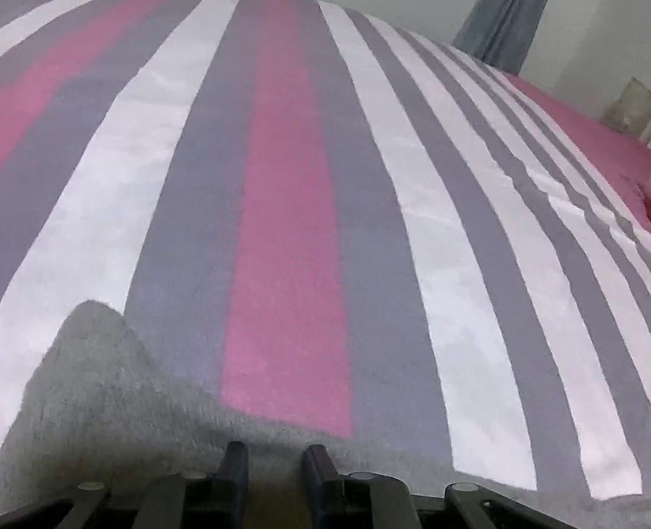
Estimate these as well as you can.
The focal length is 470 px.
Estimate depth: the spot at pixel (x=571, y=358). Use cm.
27.4 cm
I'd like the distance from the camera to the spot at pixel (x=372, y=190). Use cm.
32.0 cm
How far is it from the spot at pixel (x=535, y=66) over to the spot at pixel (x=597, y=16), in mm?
397 mm
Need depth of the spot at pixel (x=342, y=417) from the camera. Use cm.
18.0 cm
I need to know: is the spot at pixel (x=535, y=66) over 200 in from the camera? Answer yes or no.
no
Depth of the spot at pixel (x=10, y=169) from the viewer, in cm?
21.7 cm
